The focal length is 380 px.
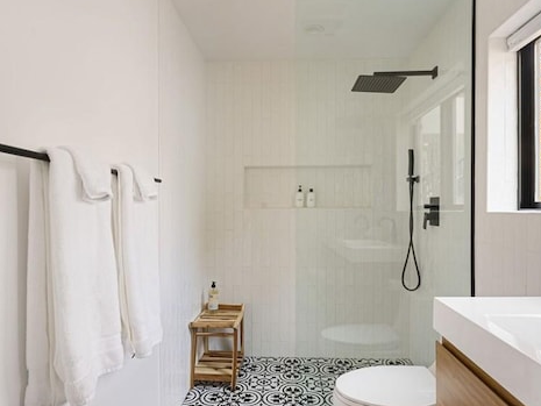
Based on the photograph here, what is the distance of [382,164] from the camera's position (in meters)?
2.07

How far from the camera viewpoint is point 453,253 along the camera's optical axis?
2005 mm

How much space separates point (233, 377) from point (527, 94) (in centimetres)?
229

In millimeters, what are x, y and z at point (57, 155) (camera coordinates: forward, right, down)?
(996, -545, -122)

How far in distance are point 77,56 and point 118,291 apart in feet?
2.58

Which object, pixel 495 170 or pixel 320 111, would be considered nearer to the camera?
pixel 495 170

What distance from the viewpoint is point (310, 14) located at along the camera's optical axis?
7.05 feet

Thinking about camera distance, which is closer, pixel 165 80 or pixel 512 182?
pixel 512 182

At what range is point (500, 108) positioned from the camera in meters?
1.78

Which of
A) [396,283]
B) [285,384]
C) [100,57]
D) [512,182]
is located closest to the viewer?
[100,57]

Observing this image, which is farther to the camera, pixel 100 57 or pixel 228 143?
pixel 228 143

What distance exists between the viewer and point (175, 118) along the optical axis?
234cm

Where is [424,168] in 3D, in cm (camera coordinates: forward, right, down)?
(204, 82, -19)

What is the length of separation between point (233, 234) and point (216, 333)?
30.3 inches

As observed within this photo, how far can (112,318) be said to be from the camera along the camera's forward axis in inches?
44.7

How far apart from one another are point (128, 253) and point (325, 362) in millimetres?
1489

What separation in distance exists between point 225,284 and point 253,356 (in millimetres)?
594

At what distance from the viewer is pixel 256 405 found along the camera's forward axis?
7.63 feet

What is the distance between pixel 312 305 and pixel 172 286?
0.86m

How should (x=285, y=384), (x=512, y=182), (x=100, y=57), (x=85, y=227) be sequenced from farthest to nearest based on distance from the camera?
(x=285, y=384) → (x=512, y=182) → (x=100, y=57) → (x=85, y=227)

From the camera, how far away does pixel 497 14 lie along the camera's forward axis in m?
1.72

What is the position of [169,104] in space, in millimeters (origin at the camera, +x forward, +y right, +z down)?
(2226, -581, -568)

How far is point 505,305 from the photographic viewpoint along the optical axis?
1.06 m
